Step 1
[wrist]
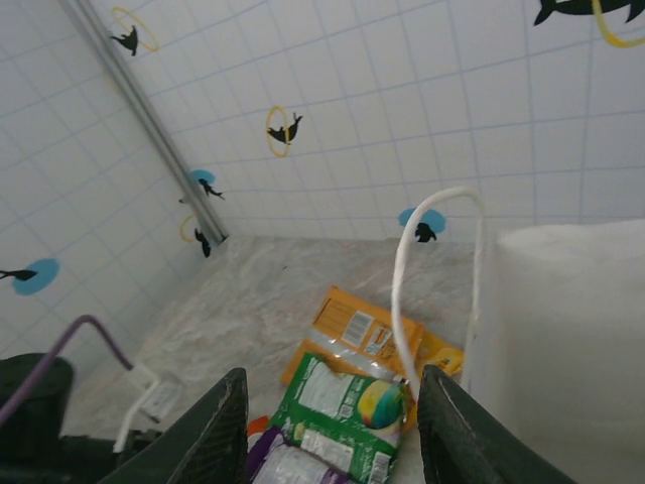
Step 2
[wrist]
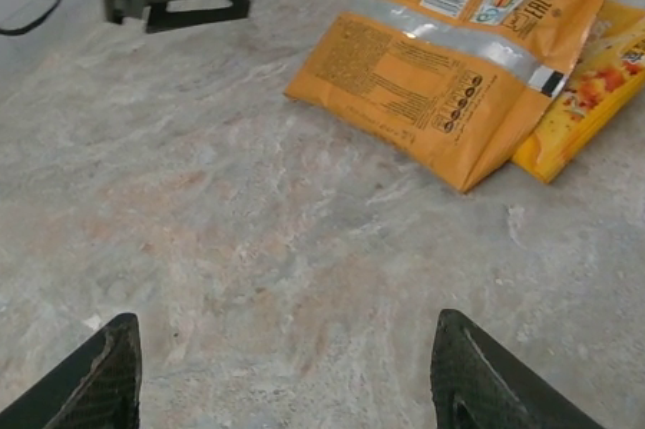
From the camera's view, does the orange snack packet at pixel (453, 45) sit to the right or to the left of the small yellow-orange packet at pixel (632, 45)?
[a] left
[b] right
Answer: a
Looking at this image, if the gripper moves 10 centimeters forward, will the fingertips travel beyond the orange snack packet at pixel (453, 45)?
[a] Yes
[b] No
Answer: b
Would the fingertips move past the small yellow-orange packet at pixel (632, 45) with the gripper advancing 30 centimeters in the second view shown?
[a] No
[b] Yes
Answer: b
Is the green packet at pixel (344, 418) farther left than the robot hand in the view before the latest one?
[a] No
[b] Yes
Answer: a
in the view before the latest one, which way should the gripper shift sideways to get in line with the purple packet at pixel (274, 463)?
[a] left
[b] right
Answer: a
